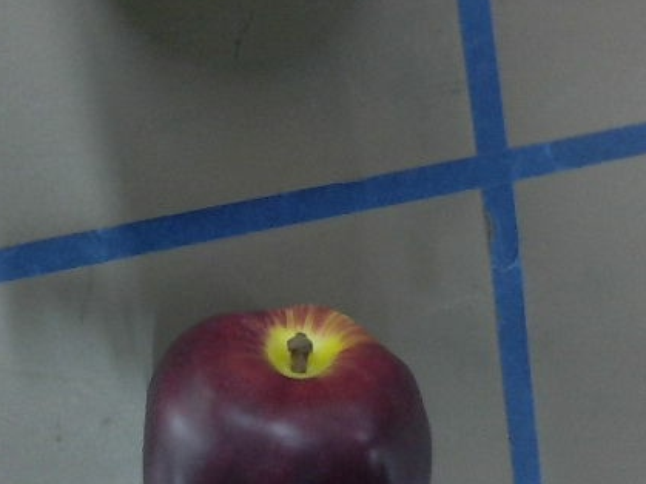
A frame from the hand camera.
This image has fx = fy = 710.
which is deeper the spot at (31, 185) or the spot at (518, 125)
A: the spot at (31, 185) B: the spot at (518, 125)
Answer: B
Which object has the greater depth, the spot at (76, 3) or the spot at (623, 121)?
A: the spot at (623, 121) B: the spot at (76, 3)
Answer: A
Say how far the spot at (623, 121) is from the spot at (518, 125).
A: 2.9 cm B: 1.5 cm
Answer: A
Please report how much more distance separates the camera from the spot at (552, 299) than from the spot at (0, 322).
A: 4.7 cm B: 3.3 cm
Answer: B
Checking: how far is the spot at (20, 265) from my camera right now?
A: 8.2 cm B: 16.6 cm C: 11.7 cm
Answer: B
